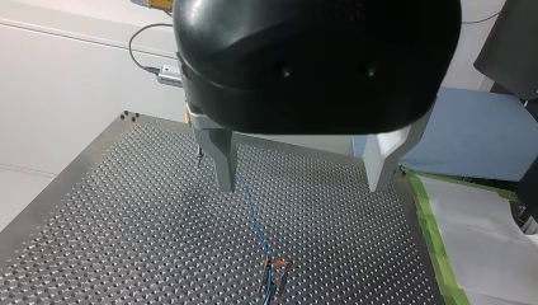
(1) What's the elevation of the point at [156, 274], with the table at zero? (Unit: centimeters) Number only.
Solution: 0.0
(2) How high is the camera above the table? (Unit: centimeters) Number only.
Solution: 52.6
